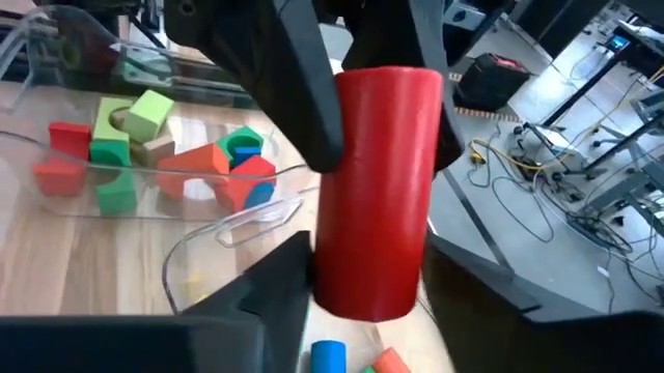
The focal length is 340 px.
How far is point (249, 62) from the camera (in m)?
0.093
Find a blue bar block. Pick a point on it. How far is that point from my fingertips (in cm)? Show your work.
Where the fingertips would meet: pixel (371, 244), depth: about 10.9 cm
Blue bar block: pixel (328, 350), depth: about 27.2 cm
Ahead = object depth - fingertip depth = 27.2 - 10.9 = 16.3 cm
Right of the fingertips: about -1.9 cm
Down from the fingertips: about 11.4 cm
Straight-line distance = sqrt(ahead^2 + right^2 + down^2) = sqrt(16.3^2 + (-1.9)^2 + 11.4^2) = 20.0 cm
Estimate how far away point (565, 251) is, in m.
2.115
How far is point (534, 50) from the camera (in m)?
4.640
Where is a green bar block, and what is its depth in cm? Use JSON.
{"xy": [243, 138], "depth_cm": 38.8}
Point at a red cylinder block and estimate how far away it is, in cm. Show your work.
Position in the image: (377, 190)
Edge pixels: (359, 319), (391, 68)
Apparent span = sqrt((391 - 359)^2 + (319 - 68)^2) = 253 px
Actual span: about 5.9 cm
Depth = focal length * actual span / apparent span = 340 * 5.9 / 253 = 7.9 cm
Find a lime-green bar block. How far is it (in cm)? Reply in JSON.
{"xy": [150, 109], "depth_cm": 35.8}
